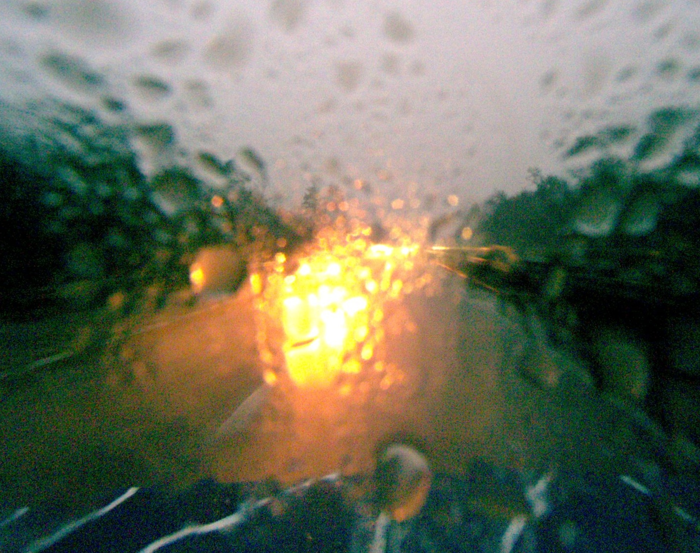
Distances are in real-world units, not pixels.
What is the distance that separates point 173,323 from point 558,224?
4448cm

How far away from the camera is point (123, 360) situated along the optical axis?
7.57 meters

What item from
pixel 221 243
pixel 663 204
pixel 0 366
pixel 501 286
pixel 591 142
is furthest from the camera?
pixel 591 142

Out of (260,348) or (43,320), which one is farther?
(43,320)

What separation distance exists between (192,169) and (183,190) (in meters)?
3.06

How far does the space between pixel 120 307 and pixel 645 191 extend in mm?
67190

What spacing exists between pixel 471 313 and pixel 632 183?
78.1 m

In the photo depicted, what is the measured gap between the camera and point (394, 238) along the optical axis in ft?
13.1

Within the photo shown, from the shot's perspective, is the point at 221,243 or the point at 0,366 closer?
the point at 0,366

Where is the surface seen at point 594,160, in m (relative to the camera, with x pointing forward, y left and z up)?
(71.90, -42.22, 19.85)

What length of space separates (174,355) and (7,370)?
2.29 meters

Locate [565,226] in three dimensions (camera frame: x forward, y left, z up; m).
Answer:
(45.75, -23.26, 5.42)

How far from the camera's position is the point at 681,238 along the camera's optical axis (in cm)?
4340

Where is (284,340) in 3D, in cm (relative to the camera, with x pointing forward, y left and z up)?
(853, 116, -116)

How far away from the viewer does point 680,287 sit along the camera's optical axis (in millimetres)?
6716

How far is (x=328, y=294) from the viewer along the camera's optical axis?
1592cm

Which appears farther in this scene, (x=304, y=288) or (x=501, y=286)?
(x=304, y=288)

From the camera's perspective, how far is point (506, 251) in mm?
16815

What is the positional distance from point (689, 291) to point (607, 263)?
5.22 ft

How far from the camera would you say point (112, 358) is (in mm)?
7793

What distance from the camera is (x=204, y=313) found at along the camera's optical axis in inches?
506

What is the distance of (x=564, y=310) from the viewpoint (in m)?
9.07

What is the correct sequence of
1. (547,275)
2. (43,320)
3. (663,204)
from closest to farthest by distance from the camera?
(547,275) < (43,320) < (663,204)
